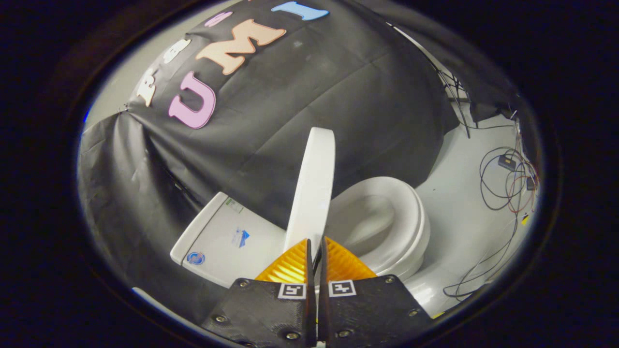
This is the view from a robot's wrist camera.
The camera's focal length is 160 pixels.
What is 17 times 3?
It's 51

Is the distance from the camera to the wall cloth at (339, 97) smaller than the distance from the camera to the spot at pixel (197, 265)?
No.

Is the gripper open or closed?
The gripper looks closed or very nearly closed.

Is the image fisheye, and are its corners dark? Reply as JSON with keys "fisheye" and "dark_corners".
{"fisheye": true, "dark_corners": true}

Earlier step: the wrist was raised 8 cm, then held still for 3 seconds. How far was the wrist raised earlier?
The wrist was raised 8 cm.

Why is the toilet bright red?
The toilet isn't red; it is white.

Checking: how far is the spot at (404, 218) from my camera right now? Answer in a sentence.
It's about 0.280 m away.

